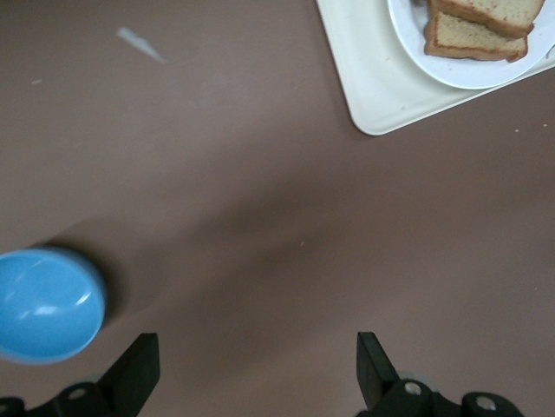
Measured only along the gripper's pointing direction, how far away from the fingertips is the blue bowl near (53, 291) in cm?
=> Approx. 23.7 centimetres.
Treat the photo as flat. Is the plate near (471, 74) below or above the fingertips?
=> Above.
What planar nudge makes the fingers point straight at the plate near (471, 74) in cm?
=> Right 24.9 centimetres; up 21.1 centimetres.
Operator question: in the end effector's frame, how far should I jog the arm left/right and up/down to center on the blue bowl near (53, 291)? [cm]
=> Left 26.7 centimetres; down 5.5 centimetres.
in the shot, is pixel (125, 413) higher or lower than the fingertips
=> Lower.
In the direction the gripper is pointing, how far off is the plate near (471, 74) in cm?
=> Approx. 27.2 centimetres.
